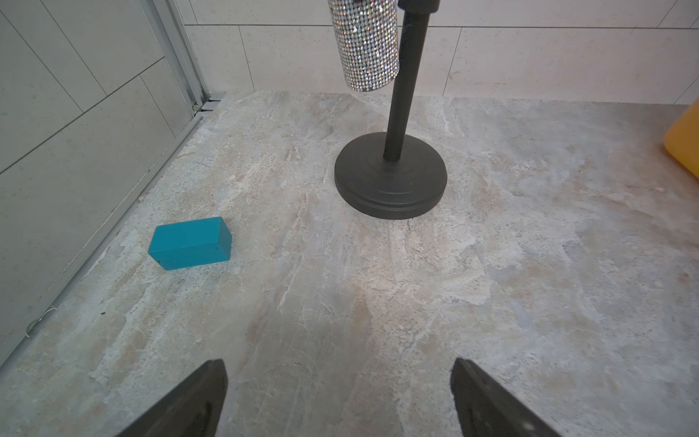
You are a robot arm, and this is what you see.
the spot at (x=586, y=401) distance from lens: 13.7 cm.
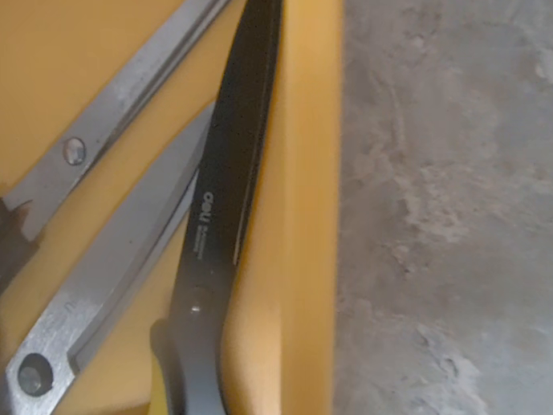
the spot at (x=149, y=397) distance from lens: 15.4 cm.
